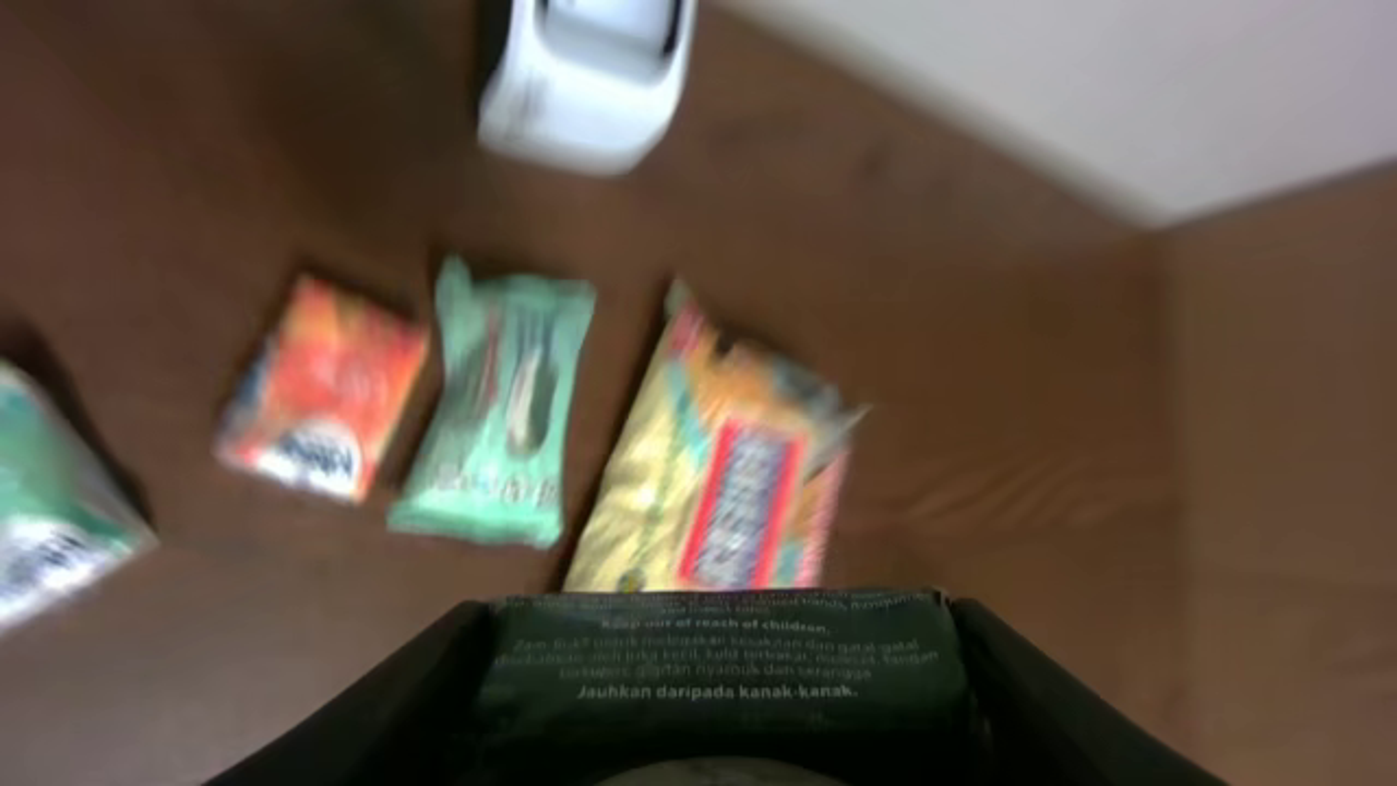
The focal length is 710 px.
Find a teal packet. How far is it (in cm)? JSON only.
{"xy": [483, 494], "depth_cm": 30.0}
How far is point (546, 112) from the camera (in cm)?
32.7
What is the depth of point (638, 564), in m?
0.337
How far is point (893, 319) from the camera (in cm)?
53.2
